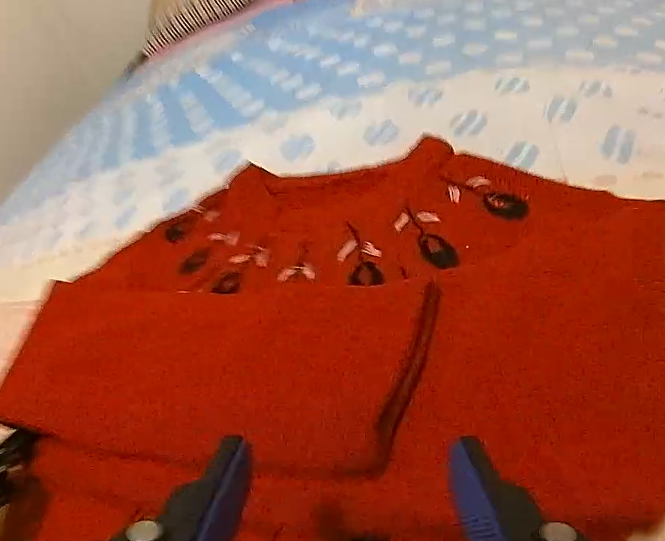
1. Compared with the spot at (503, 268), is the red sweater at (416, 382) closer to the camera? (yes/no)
Yes.
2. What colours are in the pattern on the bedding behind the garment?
Blue and white
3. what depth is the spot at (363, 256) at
24.9 centimeters.
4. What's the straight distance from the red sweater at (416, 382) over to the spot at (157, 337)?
16.2 centimeters.
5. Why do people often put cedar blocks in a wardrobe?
The scent of cedar helps keep moths away from clothes.
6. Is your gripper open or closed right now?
Open
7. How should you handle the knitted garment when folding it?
Grip the edge gently, without stretching the knit
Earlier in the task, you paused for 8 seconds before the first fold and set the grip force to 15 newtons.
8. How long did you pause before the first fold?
8 seconds
